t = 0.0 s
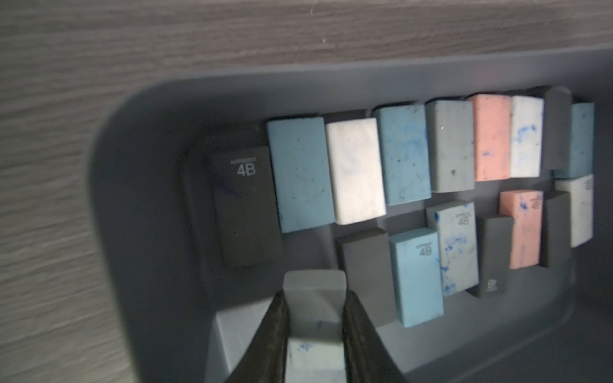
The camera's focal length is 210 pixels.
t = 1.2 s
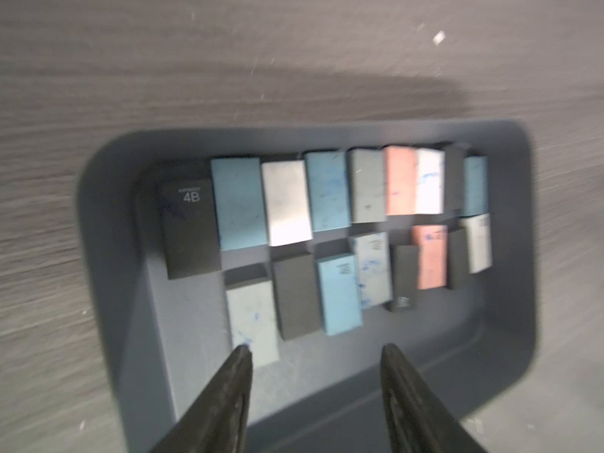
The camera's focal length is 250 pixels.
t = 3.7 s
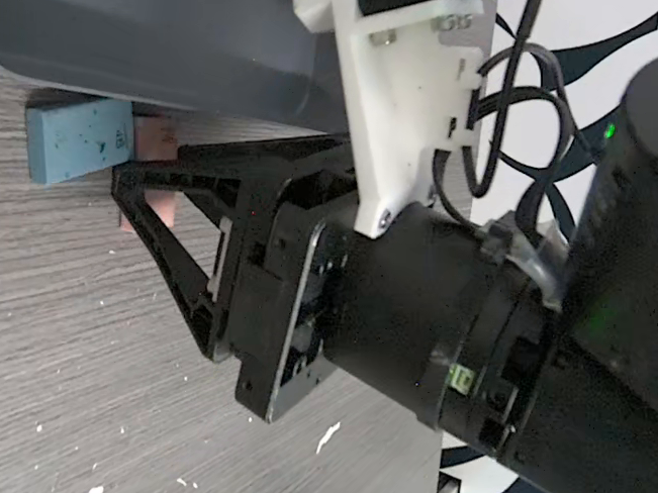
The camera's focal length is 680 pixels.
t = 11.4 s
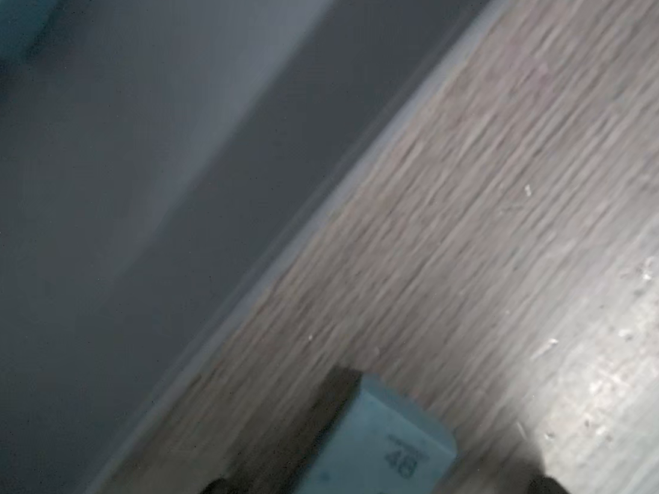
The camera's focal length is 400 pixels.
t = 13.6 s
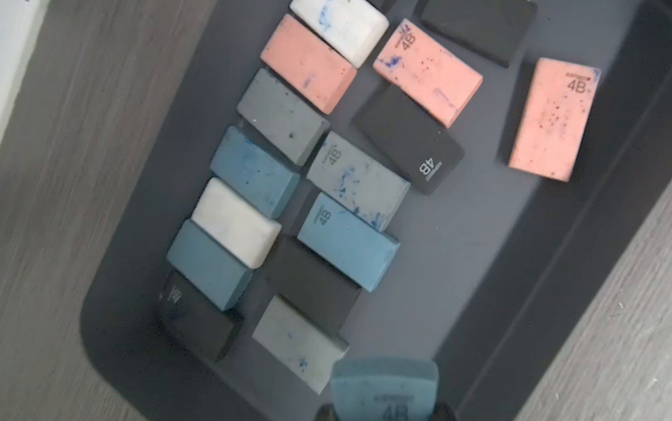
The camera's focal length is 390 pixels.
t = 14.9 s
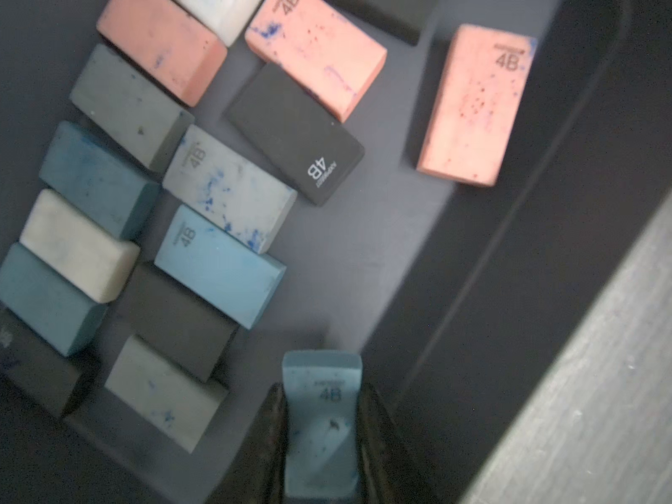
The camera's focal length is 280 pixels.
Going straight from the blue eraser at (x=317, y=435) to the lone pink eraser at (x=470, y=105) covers 0.110m.
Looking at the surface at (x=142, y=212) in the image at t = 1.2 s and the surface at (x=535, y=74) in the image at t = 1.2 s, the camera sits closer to the surface at (x=142, y=212) in the image at t = 1.2 s.
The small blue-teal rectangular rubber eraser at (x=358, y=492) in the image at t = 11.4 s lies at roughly 0.080m from the camera.
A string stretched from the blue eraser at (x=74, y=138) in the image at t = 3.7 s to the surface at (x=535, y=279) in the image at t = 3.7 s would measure 0.149m.
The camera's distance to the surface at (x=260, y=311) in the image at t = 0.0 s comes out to 0.103m.
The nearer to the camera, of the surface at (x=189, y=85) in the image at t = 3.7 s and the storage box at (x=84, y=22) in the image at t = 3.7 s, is the storage box at (x=84, y=22) in the image at t = 3.7 s.
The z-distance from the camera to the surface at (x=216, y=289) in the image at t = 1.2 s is 0.147m.
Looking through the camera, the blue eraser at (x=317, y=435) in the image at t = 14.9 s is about 0.086m away.
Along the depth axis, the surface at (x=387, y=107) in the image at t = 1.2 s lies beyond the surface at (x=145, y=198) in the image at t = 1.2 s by 0.051m.
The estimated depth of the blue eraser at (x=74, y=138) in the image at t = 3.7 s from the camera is 0.224m.
